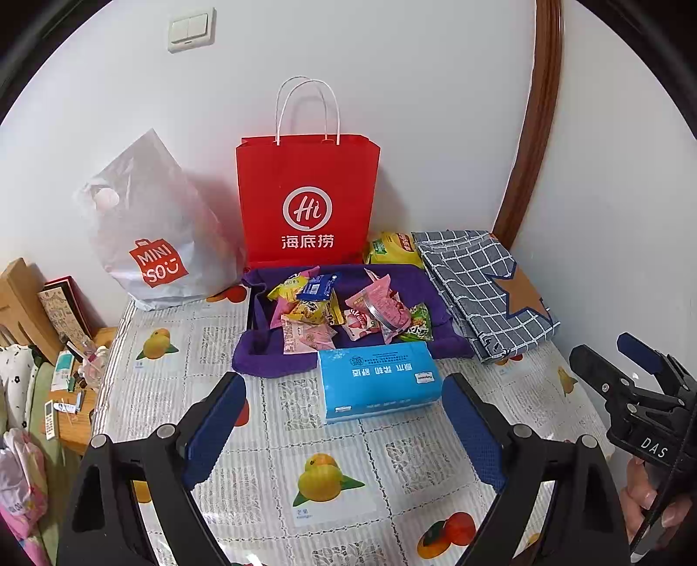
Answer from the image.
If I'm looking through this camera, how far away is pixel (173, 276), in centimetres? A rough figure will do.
about 40 centimeters
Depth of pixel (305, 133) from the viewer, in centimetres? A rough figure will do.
about 43 centimeters
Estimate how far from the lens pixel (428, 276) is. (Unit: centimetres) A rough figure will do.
about 56 centimeters
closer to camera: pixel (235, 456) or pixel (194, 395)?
pixel (235, 456)
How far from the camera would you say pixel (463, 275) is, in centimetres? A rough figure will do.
about 55 centimeters
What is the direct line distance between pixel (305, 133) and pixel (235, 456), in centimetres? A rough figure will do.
about 54 centimeters
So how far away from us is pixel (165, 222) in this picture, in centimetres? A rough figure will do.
about 32 centimeters
